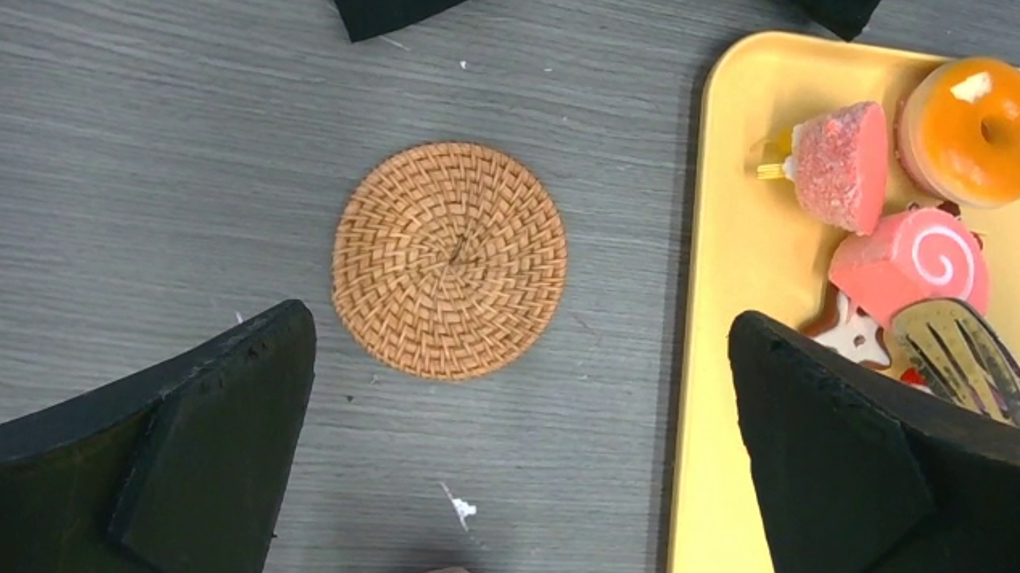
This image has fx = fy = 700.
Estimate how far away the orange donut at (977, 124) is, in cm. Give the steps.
Actual size ≈ 6.6 cm
Edges: (974, 58), (974, 206)
Size in pixels = 206 - 58 = 148 px
Depth = focal length × actual size / size in pixels = 700 × 6.6 / 148 = 31.2 cm
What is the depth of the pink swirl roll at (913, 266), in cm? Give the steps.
Actual size ≈ 6.4 cm
Edges: (831, 279), (982, 256)
Size in pixels = √((982 - 831)² + (279 - 256)²) = 153 px
Depth = focal length × actual size / size in pixels = 700 × 6.4 / 153 = 29.3 cm
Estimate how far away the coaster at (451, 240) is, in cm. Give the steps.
Actual size ≈ 9.7 cm
Edges: (449, 144), (449, 379)
Size in pixels = 379 - 144 = 235 px
Depth = focal length × actual size / size in pixels = 700 × 9.7 / 235 = 28.9 cm
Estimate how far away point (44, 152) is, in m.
0.259
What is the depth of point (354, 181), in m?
0.283
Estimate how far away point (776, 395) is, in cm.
11.9
